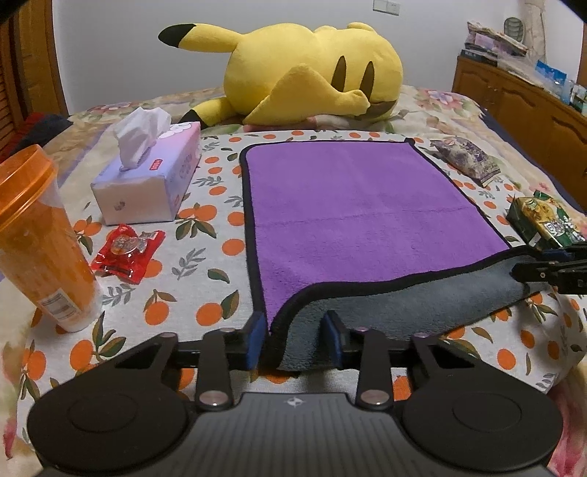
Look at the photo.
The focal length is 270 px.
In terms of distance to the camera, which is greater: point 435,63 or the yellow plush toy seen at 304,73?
point 435,63

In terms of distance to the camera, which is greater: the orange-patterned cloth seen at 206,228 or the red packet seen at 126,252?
the orange-patterned cloth

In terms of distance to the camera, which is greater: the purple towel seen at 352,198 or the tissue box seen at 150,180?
the purple towel

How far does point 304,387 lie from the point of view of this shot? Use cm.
16 centimeters

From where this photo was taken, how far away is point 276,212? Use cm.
27 centimeters

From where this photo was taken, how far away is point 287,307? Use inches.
6 inches

